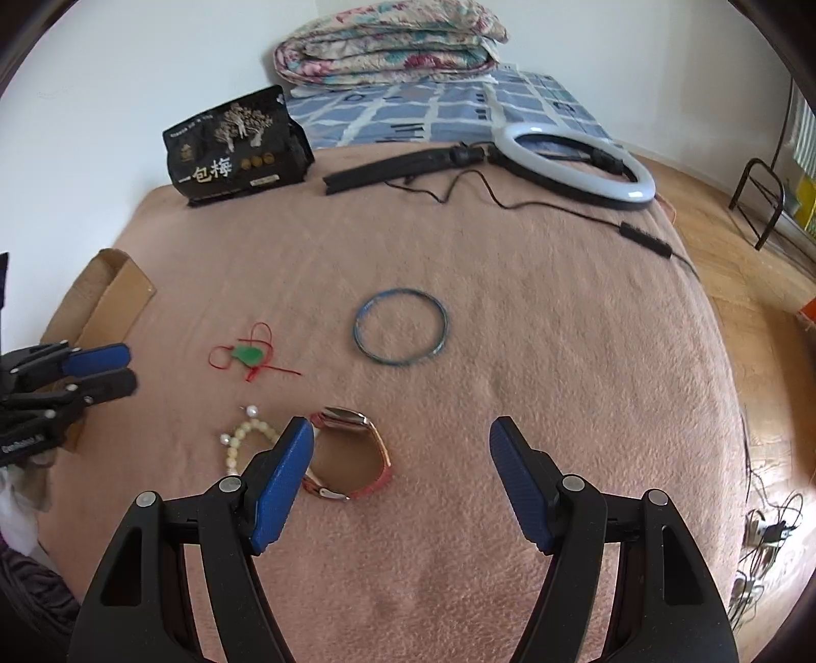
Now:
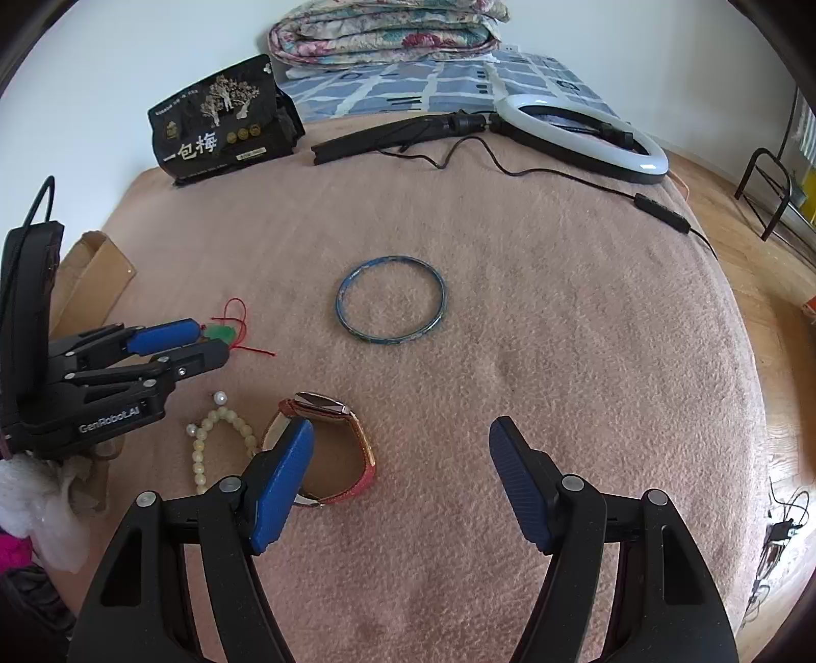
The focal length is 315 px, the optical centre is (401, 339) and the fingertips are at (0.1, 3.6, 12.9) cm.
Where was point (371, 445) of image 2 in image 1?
[387, 449]
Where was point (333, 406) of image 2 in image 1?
[355, 418]
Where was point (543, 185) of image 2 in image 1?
[536, 218]
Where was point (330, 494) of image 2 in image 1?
[353, 490]
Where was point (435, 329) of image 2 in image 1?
[438, 352]
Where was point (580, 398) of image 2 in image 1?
[560, 410]
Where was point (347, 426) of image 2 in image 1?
[367, 433]
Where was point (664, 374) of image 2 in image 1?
[636, 388]
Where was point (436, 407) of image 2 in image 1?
[440, 418]
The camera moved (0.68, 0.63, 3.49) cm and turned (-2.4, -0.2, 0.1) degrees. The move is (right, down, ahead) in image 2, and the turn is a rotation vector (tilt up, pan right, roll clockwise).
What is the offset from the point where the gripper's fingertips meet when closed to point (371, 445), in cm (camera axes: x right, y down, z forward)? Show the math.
Match in image 1: (387, 449)
Lens distortion: small
Corrected for the turn = (387, 449) rotated by (2.4, 0.2, -0.1) degrees = (388, 434)
Parallax in x = 388 - 371 = 17 px
Pixels from centre = 388 - 401 = -13 px
Depth = (focal length * move right - pixels from centre * move ahead) / parallax = (315 * 0.68 - (-13) * 3.49) / 17 = (214.2 - (-45.37)) / 17 = 259.57 / 17 = 15.3 cm
Right of the camera: about -1.5 cm
Down from the camera: about 5.3 cm
Offset = (right, down, depth) - fingertips = (-1.5, 5.3, 15.3) - (0.1, 3.6, 12.9) = (-1.6, 1.7, 2.4) cm
Would the fingertips close on that exact spot? no
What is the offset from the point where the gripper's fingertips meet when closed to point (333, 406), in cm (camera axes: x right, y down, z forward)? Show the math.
Match in image 1: (355, 418)
Lens distortion: small
Corrected for the turn = (355, 418) rotated by (2.4, 0.2, -0.1) degrees = (357, 404)
Parallax in x = 357 - 333 = 24 px
Pixels from centre = 357 - 401 = -44 px
Depth = (focal length * move right - pixels from centre * move ahead) / parallax = (315 * 0.68 - (-44) * 3.49) / 24 = (214.2 - (-153.56)) / 24 = 367.76 / 24 = 15.3 cm
Right of the camera: about -3.4 cm
Down from the camera: about 3.4 cm
Offset = (right, down, depth) - fingertips = (-3.4, 3.4, 15.3) - (0.1, 3.6, 12.9) = (-3.5, -0.2, 2.4) cm
Would the fingertips close on that exact spot? no
